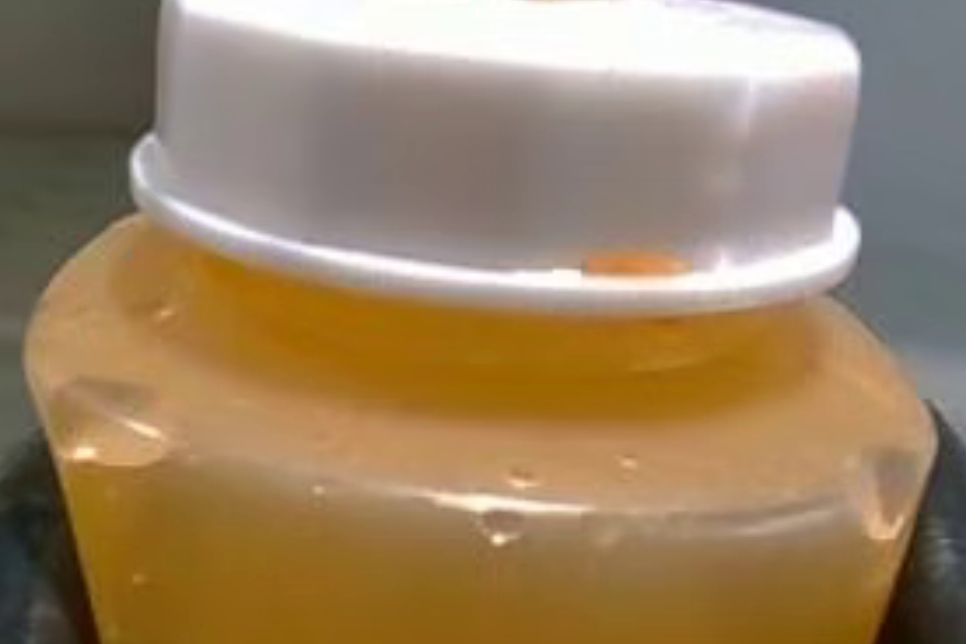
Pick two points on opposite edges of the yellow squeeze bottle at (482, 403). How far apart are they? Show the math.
True size ≈ 4.4 cm
Opposite edges: (49, 440), (893, 368)
Size in the image = √((893 - 49)² + (440 - 368)²) = 847 px
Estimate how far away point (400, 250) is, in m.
0.062
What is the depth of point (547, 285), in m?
0.061
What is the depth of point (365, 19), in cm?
6.3
